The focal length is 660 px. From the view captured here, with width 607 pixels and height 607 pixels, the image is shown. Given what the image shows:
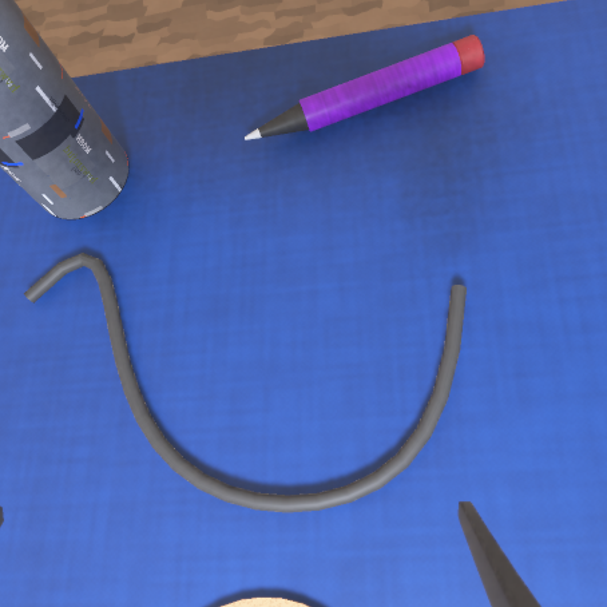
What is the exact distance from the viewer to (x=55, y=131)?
30.4 centimetres

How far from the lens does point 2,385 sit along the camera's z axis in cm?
32.6

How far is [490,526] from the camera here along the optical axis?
0.252 metres

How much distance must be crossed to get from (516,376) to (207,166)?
0.192 m

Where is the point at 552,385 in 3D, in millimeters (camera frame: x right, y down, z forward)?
(103, 34, 269)

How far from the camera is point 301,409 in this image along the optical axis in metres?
0.288

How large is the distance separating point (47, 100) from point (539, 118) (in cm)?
23.0

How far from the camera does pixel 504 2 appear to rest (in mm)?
1342

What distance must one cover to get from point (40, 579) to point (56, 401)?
0.078 m

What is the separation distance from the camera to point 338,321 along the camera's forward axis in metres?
0.302

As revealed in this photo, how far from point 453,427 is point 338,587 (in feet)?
0.257

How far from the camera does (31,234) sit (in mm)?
361

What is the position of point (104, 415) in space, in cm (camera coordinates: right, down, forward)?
(-9.1, 5.2, 30.7)

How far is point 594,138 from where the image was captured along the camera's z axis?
0.313 meters
